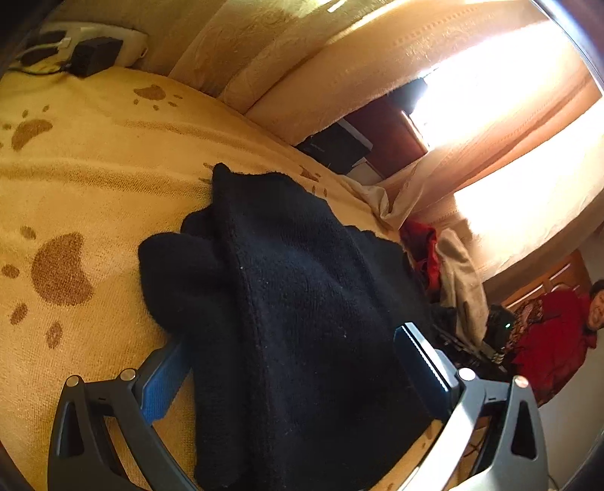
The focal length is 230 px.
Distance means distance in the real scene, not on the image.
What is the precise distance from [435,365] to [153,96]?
320mm

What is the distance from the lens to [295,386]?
0.338 ft

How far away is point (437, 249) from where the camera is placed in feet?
1.421

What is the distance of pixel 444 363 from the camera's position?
72 millimetres

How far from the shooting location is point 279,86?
231mm

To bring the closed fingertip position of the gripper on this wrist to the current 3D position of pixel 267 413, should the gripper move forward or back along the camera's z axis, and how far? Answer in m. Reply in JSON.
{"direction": "back", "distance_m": 0.053}

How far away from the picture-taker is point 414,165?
1.169 ft

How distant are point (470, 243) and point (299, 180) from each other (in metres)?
0.667

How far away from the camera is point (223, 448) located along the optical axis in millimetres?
69

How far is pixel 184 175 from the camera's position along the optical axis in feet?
0.522

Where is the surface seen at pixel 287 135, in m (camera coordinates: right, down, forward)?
(-0.014, -0.169, 0.292)

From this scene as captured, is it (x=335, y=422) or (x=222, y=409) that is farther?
(x=335, y=422)

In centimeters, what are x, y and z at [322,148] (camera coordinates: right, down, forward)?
(3.7, -16.6, 32.9)

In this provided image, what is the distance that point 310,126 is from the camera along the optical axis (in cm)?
27.7

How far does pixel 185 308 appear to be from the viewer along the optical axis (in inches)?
3.44

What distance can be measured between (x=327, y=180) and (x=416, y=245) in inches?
10.38

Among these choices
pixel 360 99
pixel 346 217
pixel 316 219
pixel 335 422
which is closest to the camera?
pixel 335 422

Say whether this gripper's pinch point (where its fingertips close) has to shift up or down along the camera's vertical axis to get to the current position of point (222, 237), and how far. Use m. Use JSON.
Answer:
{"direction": "up", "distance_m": 0.045}

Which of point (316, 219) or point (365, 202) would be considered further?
point (365, 202)

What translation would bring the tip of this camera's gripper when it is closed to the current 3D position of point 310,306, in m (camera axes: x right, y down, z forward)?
(0.007, -0.007, -0.002)

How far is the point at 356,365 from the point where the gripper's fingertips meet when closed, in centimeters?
5.3

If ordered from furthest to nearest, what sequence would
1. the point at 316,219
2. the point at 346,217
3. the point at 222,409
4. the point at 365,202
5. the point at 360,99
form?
the point at 365,202 > the point at 346,217 > the point at 360,99 > the point at 316,219 > the point at 222,409

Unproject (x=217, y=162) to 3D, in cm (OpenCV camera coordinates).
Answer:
(-7.4, -8.7, 19.3)

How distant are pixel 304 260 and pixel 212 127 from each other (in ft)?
0.599

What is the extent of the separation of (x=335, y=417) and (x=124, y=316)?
132mm

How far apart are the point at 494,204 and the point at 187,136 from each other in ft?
2.405

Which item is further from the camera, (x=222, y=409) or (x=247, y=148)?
(x=247, y=148)
